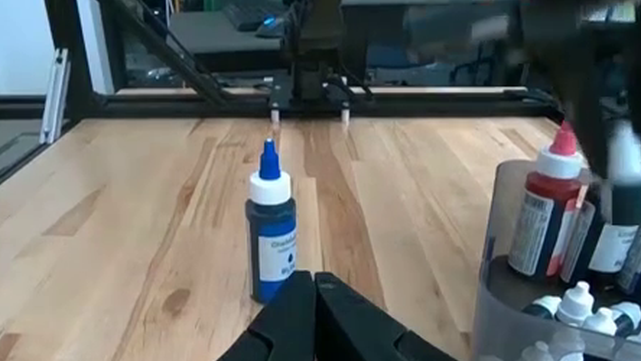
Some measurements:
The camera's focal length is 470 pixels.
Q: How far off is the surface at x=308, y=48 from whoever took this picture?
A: Estimated at 26.4in.
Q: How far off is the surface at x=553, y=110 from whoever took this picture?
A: Estimated at 30.4in.
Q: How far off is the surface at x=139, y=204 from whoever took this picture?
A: Estimated at 18.5in.
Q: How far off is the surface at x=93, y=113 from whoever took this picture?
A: Estimated at 28.4in.
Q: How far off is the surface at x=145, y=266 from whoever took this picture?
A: Estimated at 14.6in.
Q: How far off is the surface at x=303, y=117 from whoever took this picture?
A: Estimated at 29.0in.
